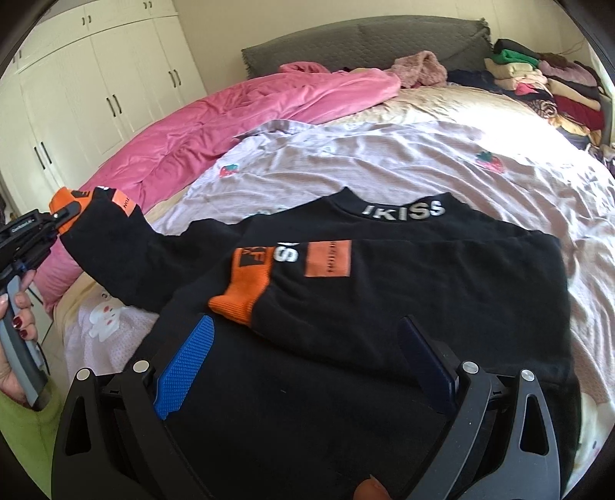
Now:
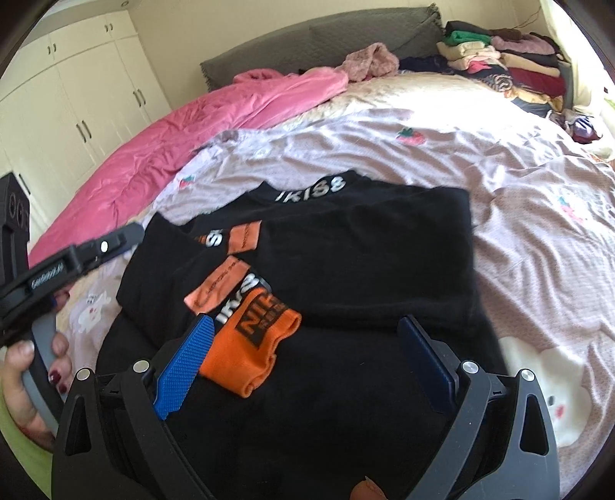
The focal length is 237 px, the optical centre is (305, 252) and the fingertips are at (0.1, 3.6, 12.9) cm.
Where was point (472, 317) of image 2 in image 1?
[569, 378]
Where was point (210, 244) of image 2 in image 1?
[281, 259]
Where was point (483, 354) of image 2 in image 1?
[570, 411]
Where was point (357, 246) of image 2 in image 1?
[471, 292]
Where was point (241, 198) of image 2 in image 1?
[316, 203]
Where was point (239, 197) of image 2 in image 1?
[313, 201]
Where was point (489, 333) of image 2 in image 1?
[577, 392]
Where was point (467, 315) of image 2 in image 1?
[566, 376]
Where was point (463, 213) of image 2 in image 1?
[562, 267]
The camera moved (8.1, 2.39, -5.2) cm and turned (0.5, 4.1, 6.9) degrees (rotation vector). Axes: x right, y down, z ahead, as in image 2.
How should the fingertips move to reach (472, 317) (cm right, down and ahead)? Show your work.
Same point in image 1: (569, 378)
Lens distortion: too large to triangulate
Depth ≈ 12.9 cm
Right of the camera ≈ 11.5 cm
Down from the camera ≈ 4.5 cm
Offset = (right, down, depth) − fingertips = (11.5, 4.5, 12.9) − (0.1, 3.6, 12.9) = (11.4, 0.9, 0.0) cm
Between the fingers? no
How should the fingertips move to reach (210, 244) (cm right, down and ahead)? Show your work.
Same point in image 1: (281, 259)
Lens distortion: too large to triangulate
Depth ≈ 27.9 cm
Right of the camera ≈ -11.9 cm
Down from the camera ≈ -1.0 cm
Offset = (right, down, depth) − fingertips = (-11.9, -1.0, 27.9) − (0.1, 3.6, 12.9) = (-12.0, -4.6, 15.0) cm
Between the fingers? no
